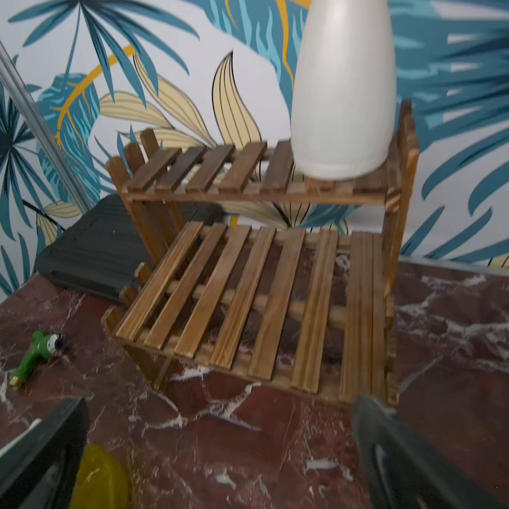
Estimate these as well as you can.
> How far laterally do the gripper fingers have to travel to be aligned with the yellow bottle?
5.7 inches left
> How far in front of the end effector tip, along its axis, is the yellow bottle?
around 5.2 inches
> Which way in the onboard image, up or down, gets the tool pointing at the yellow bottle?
down
